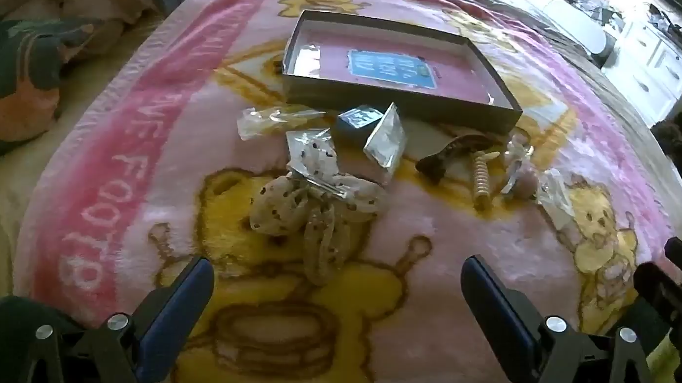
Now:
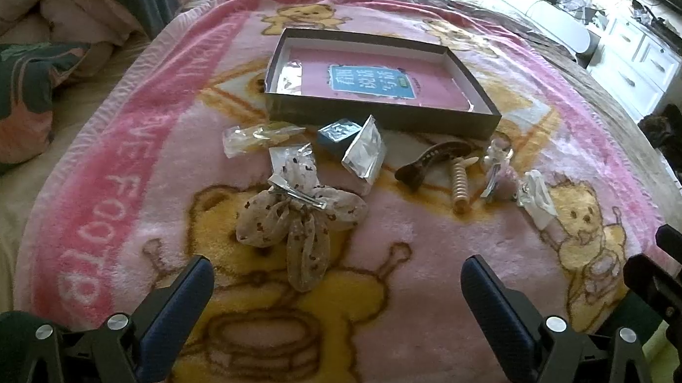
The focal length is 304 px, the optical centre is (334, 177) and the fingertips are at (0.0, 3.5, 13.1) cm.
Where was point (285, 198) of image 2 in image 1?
[304, 185]
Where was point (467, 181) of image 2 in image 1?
[488, 176]
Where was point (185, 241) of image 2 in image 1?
[195, 227]
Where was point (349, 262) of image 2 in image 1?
[367, 255]
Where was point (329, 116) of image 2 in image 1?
[349, 101]
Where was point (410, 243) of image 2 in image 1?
[430, 238]
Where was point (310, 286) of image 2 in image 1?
[326, 279]
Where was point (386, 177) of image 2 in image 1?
[407, 168]
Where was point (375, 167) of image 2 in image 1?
[396, 157]
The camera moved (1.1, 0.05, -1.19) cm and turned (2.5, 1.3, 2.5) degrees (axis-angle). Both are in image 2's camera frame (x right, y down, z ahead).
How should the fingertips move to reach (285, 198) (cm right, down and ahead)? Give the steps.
In image 1: (304, 185)
Lens distortion: small
Corrected for the turn = (304, 185) rotated by (-2.5, -1.3, -2.5) degrees = (298, 200)
Shift in x = 298 - 285 = 13 px
Pixels from centre = 298 - 334 = -36 px
Depth = (focal length × move right - pixels from centre × move ahead) / shift = (304 × 1.1 - (-36) × (-1.19)) / 13 = (334.4 - 42.84) / 13 = 291.56 / 13 = 22.4 cm
Right of the camera = (x - centre x) × depth / focal length = (285 - 334) × 22.4 / 304 = -3.6 cm
Down from the camera = (y - centre y) × depth / focal length = (198 - 177) × 22.4 / 304 = 1.5 cm
From the fingertips = (right, down, depth) - fingertips = (-3.6, 1.5, 22.4) - (0.0, 3.5, 13.1) = (-3.6, -2.0, 9.3) cm
Between the fingers? no
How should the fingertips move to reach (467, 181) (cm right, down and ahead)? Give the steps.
In image 1: (488, 176)
Lens distortion: too large to triangulate
Depth by eye ≈ 28.8 cm
Right of the camera ≈ 13.5 cm
Down from the camera ≈ 0.5 cm
From the fingertips = (right, down, depth) - fingertips = (13.5, 0.5, 28.8) - (0.0, 3.5, 13.1) = (13.5, -3.0, 15.7) cm
Between the fingers? no
